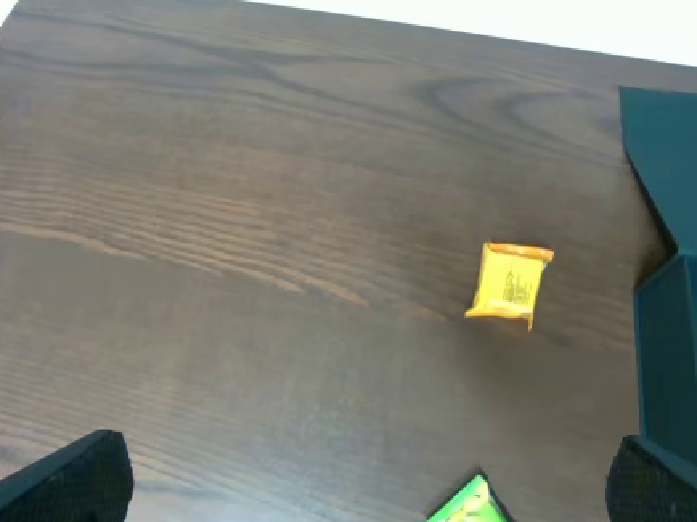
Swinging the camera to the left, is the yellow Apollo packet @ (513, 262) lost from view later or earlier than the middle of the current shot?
earlier
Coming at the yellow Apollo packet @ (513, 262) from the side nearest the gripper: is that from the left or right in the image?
left
